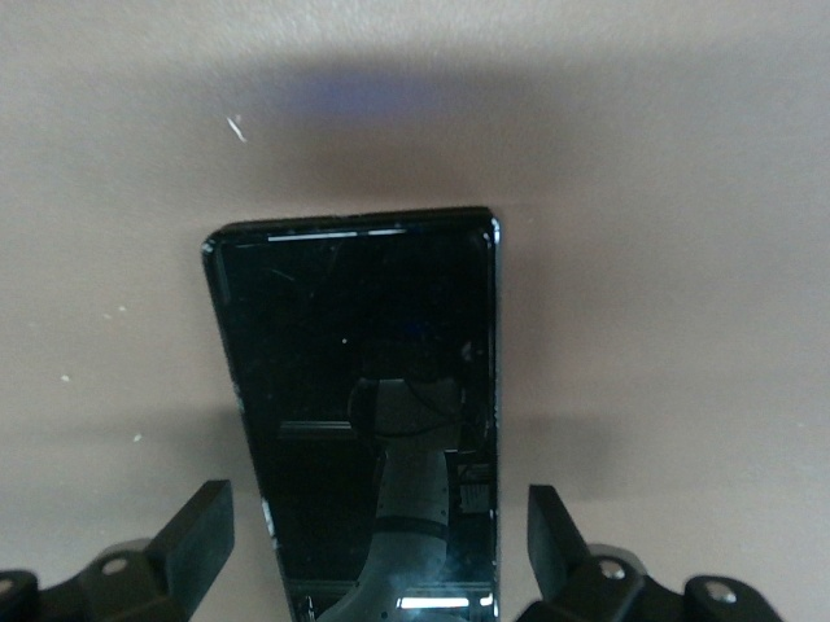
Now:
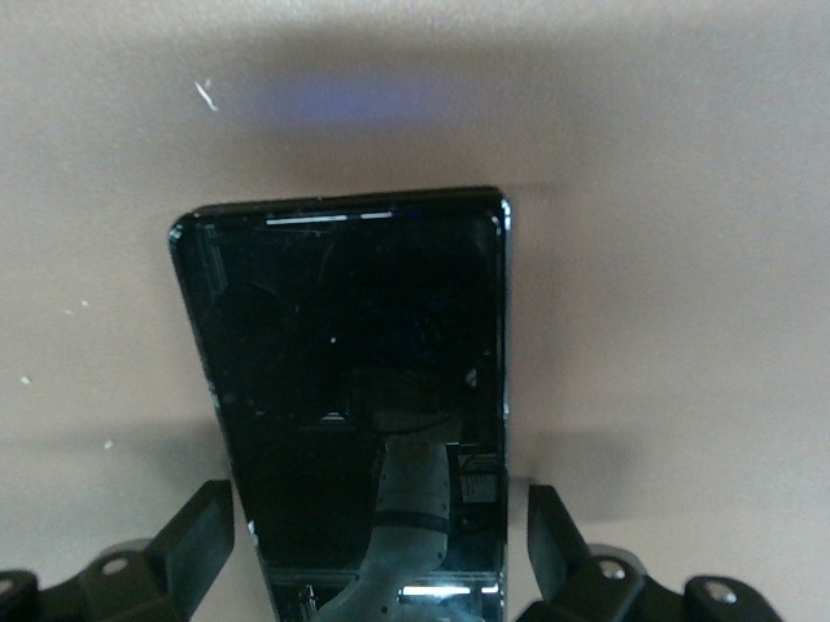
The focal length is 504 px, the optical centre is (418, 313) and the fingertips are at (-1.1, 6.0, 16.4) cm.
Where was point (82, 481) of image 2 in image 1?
[111, 472]
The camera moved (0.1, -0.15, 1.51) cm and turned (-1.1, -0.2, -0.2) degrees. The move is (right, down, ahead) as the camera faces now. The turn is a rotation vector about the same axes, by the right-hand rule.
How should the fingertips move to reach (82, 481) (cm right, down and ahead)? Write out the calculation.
In image 1: (111, 472)
Lens distortion: small
With the camera's turn undone = (111, 472) rotated by (1.1, 0.2, 0.2) degrees = (115, 460)
Shift in x = 115 - 82 = 33 px
Pixels from centre = 115 - 418 = -303 px
Depth = (focal length · move right - pixels from centre · move ahead) / shift = (504 · 0.1 - (-303) · 1.51) / 33 = (50.4 - (-457.53)) / 33 = 507.93 / 33 = 15.4 cm
Right of the camera = (x - centre x) · depth / focal length = (82 - 418) · 15.4 / 504 = -10.3 cm
Down from the camera = (y - centre y) · depth / focal length = (481 - 313) · 15.4 / 504 = 5.1 cm
From the fingertips = (right, down, depth) - fingertips = (-10.3, 5.1, 15.4) - (-1.1, 6.0, 16.4) = (-9.2, -0.9, -1.0) cm
Is that point where the fingertips would close? no
